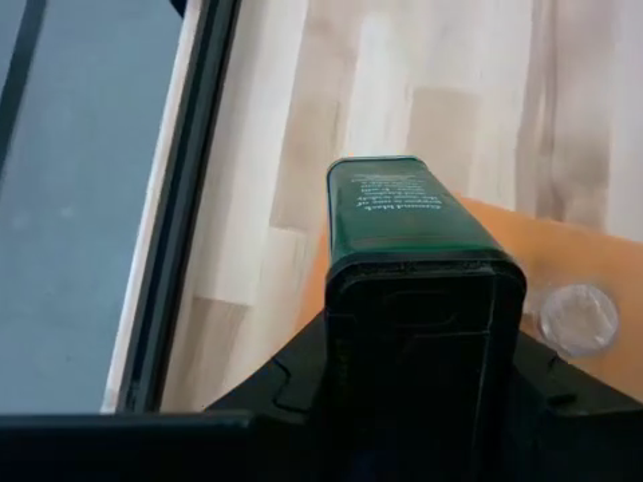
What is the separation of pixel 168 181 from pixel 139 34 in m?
1.35

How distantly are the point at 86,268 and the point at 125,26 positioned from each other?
2.571ft

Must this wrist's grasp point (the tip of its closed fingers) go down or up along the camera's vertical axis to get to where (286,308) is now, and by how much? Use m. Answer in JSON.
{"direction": "down", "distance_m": 0.026}

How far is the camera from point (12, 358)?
4.308 ft

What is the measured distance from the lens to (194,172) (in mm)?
313

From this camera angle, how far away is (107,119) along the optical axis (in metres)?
1.40

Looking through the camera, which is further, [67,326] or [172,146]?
[67,326]

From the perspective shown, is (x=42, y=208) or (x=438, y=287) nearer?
(x=438, y=287)

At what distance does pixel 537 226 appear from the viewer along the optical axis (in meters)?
0.27

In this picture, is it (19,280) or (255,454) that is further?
(19,280)

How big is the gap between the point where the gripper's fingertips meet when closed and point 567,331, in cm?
14.7

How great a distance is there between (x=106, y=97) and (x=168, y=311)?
4.406ft

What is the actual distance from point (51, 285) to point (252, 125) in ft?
4.15

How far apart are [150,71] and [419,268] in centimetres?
153.4

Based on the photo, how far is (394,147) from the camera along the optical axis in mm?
301

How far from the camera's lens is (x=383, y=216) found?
8.3 cm

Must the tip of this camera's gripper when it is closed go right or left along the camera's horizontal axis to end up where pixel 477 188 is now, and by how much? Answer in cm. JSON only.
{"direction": "right", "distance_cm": 8.6}

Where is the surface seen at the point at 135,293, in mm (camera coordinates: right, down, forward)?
(-127, 37, 308)

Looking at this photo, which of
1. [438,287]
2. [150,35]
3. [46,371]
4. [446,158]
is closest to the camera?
[438,287]

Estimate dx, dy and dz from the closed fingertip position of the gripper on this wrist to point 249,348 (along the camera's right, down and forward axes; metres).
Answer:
(-0.067, 0.052, 0.188)

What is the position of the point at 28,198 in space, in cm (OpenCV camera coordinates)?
(-89.4, -12.9, 140.1)

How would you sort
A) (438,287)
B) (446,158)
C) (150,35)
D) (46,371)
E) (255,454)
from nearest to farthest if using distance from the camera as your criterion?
(255,454)
(438,287)
(446,158)
(46,371)
(150,35)

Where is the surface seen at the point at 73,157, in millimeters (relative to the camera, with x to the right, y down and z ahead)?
(-760, -257, 1396)

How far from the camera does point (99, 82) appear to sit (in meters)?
1.43

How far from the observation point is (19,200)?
1.41m

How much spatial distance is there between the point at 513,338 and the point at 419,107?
263mm

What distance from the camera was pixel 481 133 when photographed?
0.955 ft
